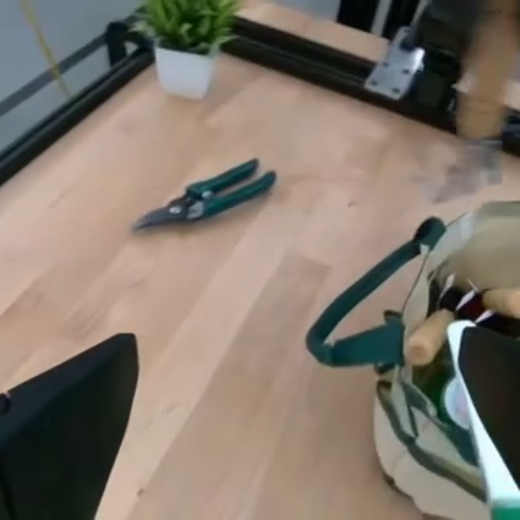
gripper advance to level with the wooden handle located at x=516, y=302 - 18.5 centimetres
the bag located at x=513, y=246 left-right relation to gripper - right
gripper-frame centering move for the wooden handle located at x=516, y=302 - 16.5 centimetres to the right, 7.4 centimetres down
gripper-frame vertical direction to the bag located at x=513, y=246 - down
